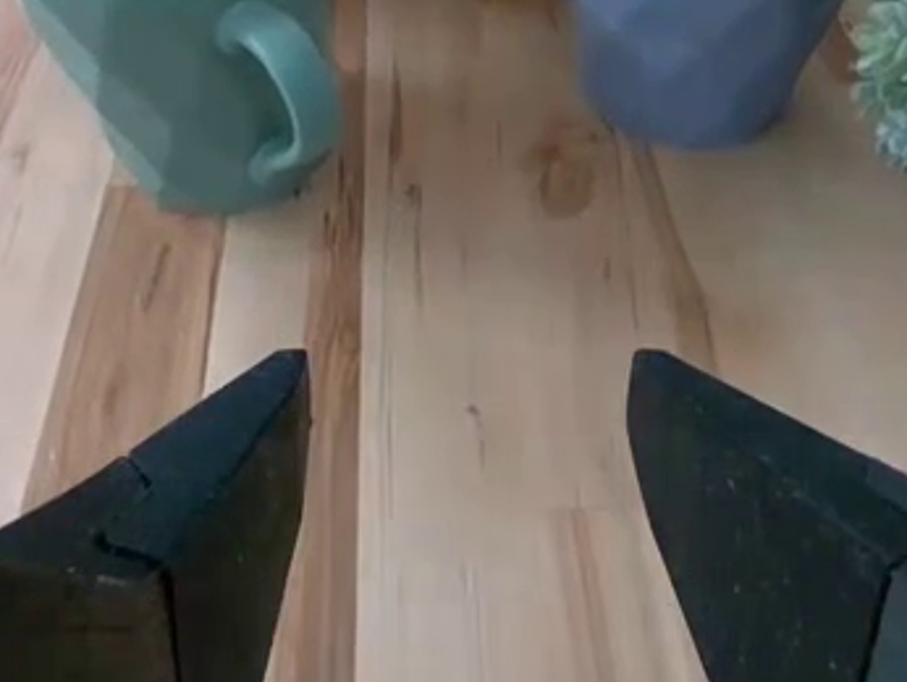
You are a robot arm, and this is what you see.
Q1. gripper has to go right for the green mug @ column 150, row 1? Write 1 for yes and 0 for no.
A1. 0

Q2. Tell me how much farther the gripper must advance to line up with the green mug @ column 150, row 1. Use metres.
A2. About 0.114 m along the axis.

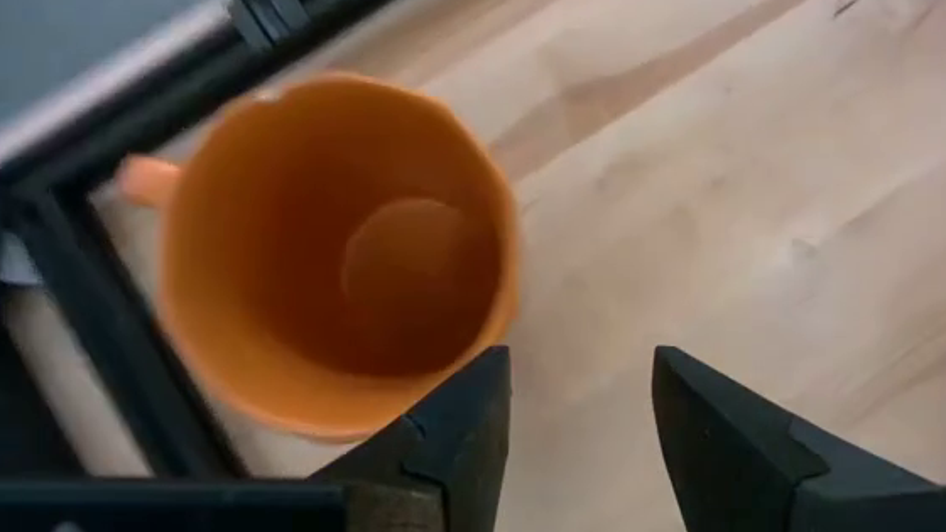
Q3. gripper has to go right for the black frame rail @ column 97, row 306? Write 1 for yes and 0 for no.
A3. 0

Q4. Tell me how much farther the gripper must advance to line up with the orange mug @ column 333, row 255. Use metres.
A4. About 0.105 m along the axis.

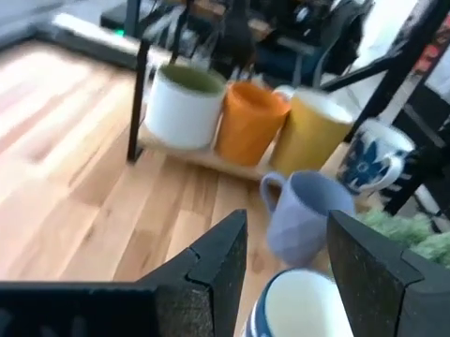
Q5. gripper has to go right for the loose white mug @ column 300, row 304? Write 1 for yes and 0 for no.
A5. 1

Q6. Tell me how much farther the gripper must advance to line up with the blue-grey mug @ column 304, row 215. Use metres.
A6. About 0.210 m along the axis.

